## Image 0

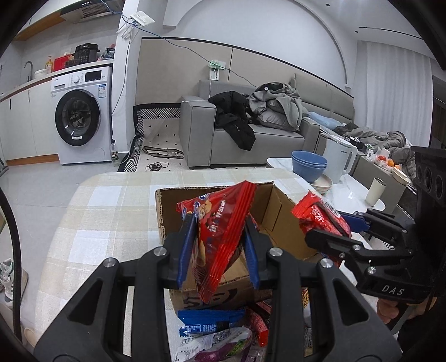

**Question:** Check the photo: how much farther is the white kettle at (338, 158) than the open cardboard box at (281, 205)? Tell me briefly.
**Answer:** 0.609 m behind.

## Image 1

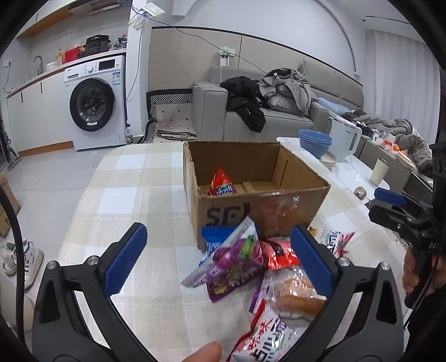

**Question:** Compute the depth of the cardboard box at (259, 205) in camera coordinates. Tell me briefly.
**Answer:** Estimated at 0.229 m.

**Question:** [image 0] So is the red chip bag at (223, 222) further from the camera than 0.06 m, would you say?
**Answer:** Yes.

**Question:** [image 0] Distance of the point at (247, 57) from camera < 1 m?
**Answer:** No.

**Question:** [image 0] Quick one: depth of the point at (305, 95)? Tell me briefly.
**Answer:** Depth: 2.623 m.

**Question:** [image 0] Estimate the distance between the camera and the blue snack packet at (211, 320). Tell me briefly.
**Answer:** Depth: 0.166 m.

